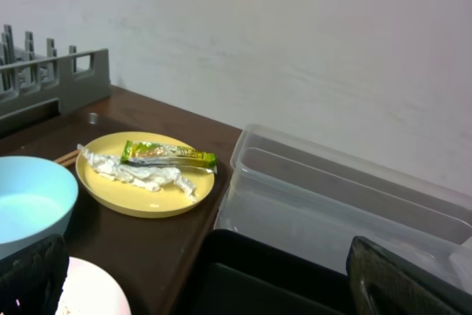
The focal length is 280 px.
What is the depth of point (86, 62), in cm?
62.5
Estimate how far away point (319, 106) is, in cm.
56.4
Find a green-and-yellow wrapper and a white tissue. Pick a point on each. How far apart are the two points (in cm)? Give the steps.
Green-and-yellow wrapper: at (145, 153), depth ≈ 39.0 cm
White tissue: at (149, 178), depth ≈ 38.9 cm
Gap across the image ≈ 3.4 cm
Depth gap = 39.0 - 38.9 = 0.1 cm
Total distance = √(gap across the image² + depth gap²) = √(3.4² + 0.1²) = 3.4 cm
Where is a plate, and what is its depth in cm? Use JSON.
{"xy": [139, 202], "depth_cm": 34.8}
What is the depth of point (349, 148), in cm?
58.1
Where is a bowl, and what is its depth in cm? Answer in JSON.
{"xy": [1, 201], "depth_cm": 28.5}
